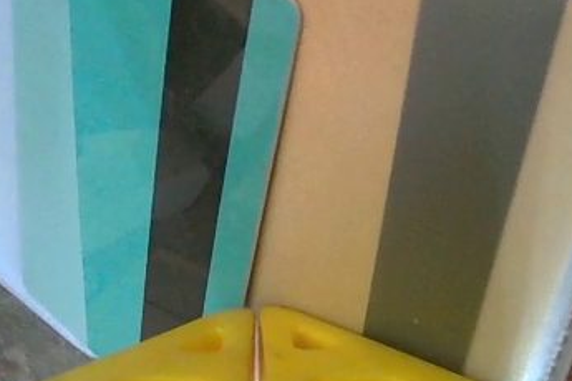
- Would the NumPy slice img[:, :img.shape[1] // 2] include the orange card at column 450, row 151? Answer in JSON.
- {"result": "no"}
- Someone behind the camera is looking at the teal credit card at column 118, row 135. Which way should they turn their head to see the orange card at column 450, row 151, right or left? Answer in JSON.
- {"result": "right"}
- Were the two exactly the same model, which would appear tinier in this gripper's view, the teal credit card at column 118, row 135 or the orange card at column 450, row 151? Answer in JSON.
- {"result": "the teal credit card"}
- Which statement about distance from the camera is true: the teal credit card at column 118, row 135 is nearer or the orange card at column 450, row 151 is nearer? Answer in JSON.
- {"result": "the orange card is nearer"}
